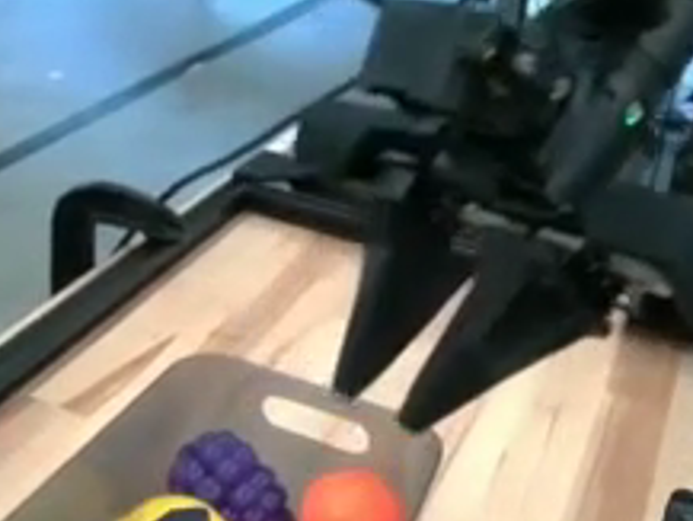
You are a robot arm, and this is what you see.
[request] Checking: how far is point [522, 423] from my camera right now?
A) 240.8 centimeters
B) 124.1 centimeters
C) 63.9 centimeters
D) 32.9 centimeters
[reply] C
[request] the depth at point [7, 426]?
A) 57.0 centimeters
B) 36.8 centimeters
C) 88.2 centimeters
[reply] A
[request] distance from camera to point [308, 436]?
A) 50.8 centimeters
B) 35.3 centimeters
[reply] A
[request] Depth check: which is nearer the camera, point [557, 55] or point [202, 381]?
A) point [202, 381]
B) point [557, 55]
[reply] B
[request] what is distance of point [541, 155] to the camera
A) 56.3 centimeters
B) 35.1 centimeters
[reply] B
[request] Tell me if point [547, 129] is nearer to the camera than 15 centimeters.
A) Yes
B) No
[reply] B
